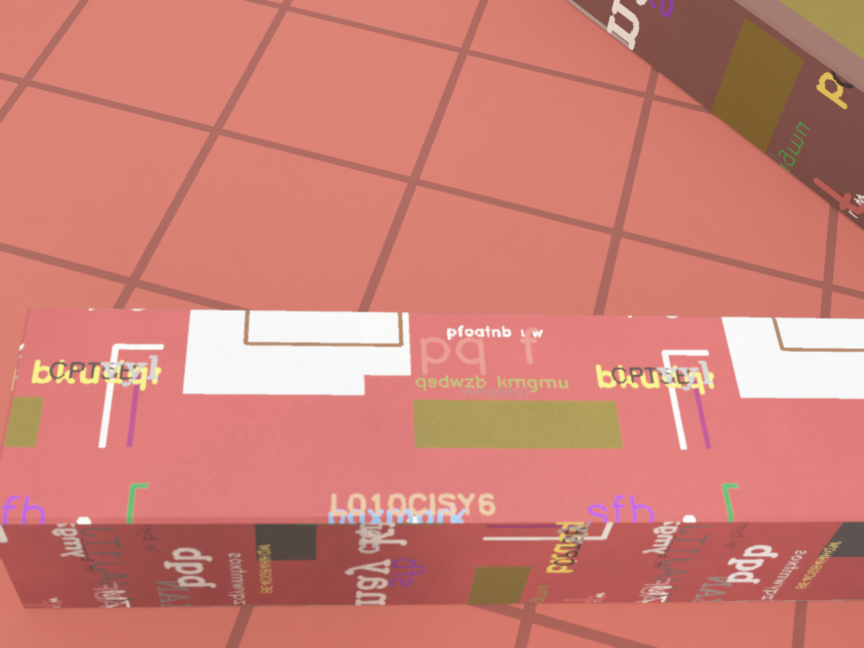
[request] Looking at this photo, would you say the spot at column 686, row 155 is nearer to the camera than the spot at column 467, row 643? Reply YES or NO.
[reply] NO
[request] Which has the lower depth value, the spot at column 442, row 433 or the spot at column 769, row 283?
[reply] The spot at column 442, row 433
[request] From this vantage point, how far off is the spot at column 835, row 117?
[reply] 29.3 cm
